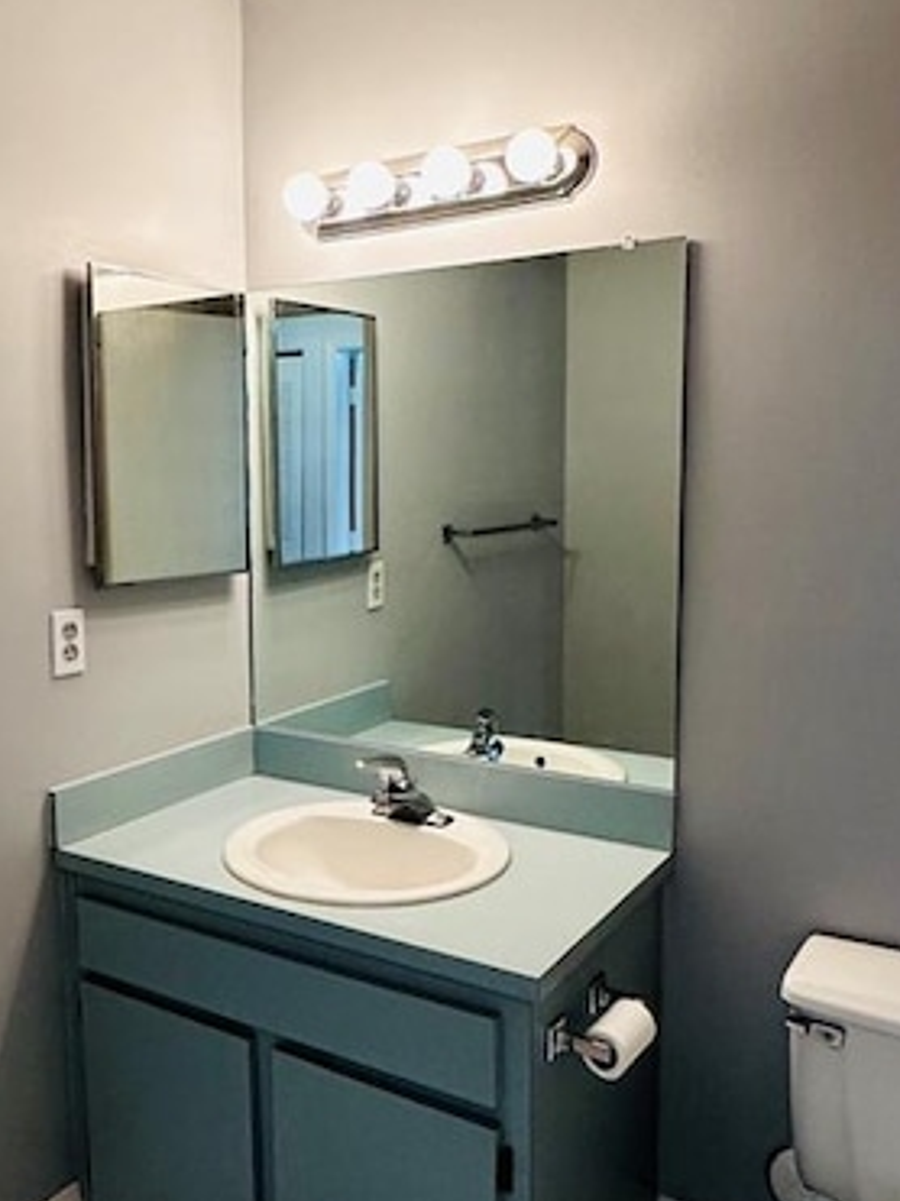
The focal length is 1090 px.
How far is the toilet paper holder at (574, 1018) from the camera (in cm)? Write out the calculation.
Opposite edges: (544, 1057), (613, 988)
Physical size ~ 13.4 cm
Apparent size = sqrt((613 - 544)**2 + (1057 - 988)**2) = 98 px
Distance from the camera = focal length * physical size / apparent size = 1090 * 13.4 / 98 = 149.0 cm
